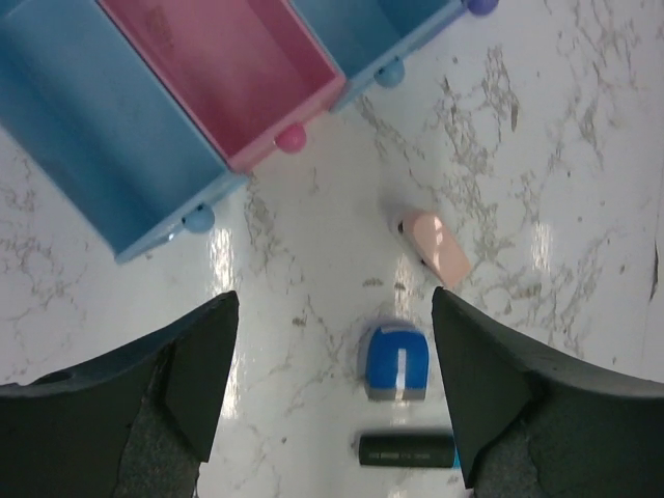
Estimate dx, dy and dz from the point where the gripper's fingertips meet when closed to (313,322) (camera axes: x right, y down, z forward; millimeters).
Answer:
(-16, 34, 151)

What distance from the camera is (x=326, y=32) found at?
0.275 meters

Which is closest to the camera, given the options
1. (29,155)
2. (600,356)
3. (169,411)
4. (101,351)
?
(169,411)

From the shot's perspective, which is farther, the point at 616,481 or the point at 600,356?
the point at 600,356

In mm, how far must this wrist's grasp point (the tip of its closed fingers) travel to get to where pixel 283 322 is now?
156

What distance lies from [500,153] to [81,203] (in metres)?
0.276

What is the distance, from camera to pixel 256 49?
26.8cm

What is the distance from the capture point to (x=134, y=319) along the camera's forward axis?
0.922 feet

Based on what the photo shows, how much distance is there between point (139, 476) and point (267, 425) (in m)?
0.246

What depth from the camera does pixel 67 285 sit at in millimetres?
272

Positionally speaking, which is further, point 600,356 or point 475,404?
point 600,356

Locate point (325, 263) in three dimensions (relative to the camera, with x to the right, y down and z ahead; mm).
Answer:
(-9, 9, 296)

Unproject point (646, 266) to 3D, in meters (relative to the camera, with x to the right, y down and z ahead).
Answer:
(0.258, 0.013, 0.336)

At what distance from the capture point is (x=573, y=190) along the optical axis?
1.041 ft

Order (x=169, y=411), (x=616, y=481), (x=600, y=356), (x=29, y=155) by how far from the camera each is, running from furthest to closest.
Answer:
(x=600, y=356) > (x=29, y=155) > (x=169, y=411) > (x=616, y=481)

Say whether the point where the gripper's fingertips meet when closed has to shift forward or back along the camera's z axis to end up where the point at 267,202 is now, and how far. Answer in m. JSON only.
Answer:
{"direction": "forward", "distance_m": 0.135}

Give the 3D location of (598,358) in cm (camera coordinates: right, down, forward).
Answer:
(22.0, 9.1, 34.1)

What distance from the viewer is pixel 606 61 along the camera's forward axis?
308 millimetres

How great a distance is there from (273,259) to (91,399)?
22.9 centimetres

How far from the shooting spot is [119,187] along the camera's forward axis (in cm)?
25.7

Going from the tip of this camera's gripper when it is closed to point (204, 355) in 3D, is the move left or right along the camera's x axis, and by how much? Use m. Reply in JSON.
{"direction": "left", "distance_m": 0.035}

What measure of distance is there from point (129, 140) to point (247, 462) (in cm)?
24.6

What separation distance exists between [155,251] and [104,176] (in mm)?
58

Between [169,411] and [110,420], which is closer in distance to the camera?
[110,420]

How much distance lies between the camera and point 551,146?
310 mm

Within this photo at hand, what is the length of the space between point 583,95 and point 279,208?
24.6 cm

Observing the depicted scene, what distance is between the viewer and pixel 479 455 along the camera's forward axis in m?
0.100
